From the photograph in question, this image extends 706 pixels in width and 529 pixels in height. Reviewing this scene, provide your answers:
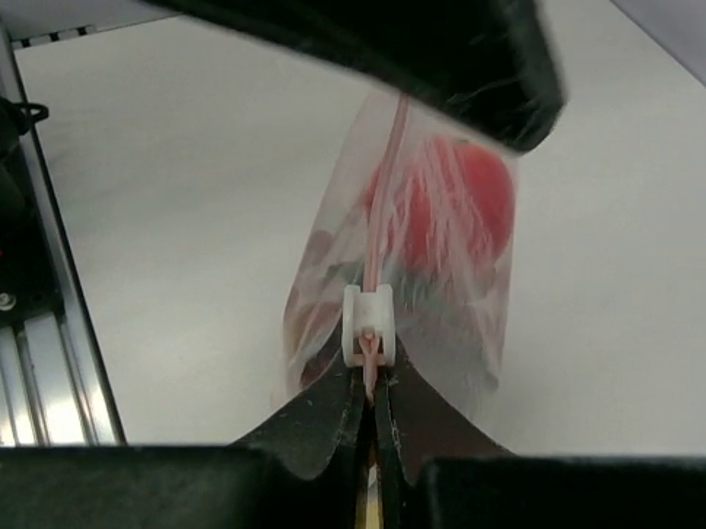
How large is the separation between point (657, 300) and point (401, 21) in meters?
0.492

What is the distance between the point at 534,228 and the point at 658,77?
0.301 m

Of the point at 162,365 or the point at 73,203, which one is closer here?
the point at 162,365

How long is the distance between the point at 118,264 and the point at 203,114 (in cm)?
18.4

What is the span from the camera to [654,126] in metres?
0.609

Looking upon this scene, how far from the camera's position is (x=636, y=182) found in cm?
56.2

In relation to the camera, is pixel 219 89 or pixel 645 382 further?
pixel 219 89

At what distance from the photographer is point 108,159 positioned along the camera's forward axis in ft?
1.781

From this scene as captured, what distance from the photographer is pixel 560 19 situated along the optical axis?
705 mm

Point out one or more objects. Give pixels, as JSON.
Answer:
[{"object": "red fruit", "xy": [482, 198]}, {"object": "white slider", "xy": [368, 322]}]

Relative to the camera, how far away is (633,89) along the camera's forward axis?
640 millimetres

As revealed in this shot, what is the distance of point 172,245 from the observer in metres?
0.496

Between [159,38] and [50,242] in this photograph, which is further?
[159,38]

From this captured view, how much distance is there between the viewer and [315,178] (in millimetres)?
543

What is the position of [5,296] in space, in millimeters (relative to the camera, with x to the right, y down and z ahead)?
(-265, 24, 449)

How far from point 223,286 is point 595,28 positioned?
22.32 inches

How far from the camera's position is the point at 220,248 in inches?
19.52

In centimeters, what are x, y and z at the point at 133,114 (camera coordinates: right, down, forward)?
(-21.6, -14.9, 57.5)
